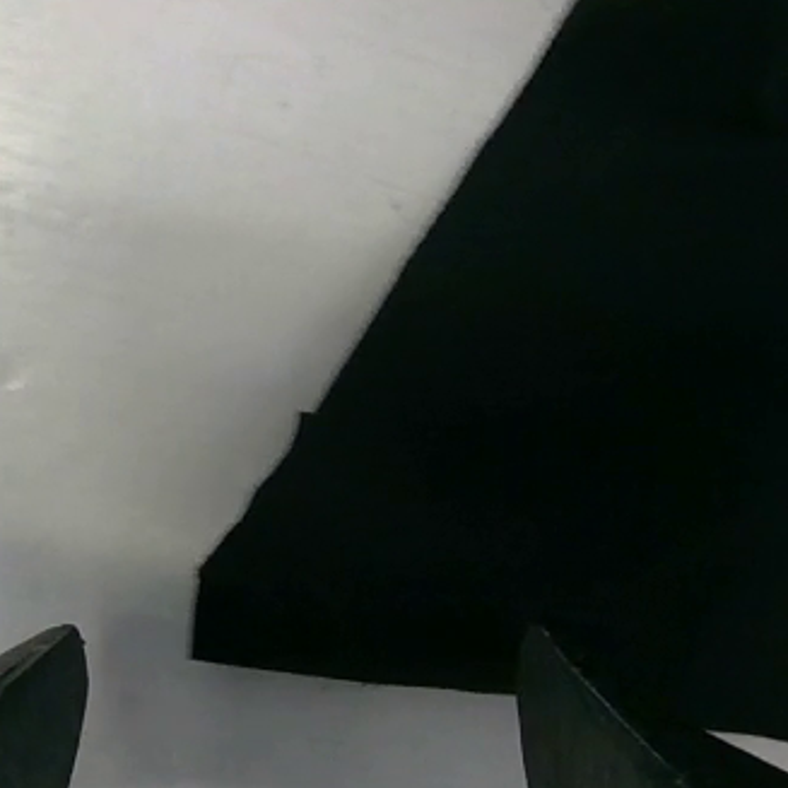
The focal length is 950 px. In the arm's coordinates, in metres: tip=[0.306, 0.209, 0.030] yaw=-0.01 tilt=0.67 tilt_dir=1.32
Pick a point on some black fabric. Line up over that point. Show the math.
Black fabric: at (709, 396)
Where the gripper would land: (281, 615)
Error right in the image: about 0.081 m
Error up in the image: about 0.038 m
Image right, in the arm's axes = (cos(yaw), sin(yaw)) = (cos(-0.01), sin(-0.01)) = (1.000, -0.010)
Image up, in the arm's axes = (-sin(yaw), cos(yaw)) = (0.010, 1.000)
Move = error right * image right + error up * image up = 0.081 * (1.000, -0.010) + 0.038 * (0.010, 1.000) = (0.081, 0.037) m
Goal = tip + move = (0.306, 0.209) + (0.081, 0.037) = (0.387, 0.246) m
Length of the move = sqrt(0.081^2 + 0.037^2) = 0.089 m
Lined up to begin with (within 0.02 m)? 0.089 >= 0.02, so no
